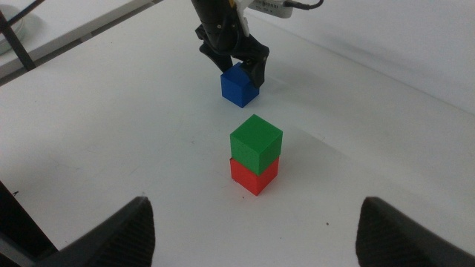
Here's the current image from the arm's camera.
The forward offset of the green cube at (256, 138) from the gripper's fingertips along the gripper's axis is 29.8 centimetres.
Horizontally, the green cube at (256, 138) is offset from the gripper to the right.
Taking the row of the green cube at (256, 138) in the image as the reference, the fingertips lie below it.
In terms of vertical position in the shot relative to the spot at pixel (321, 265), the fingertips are further up.
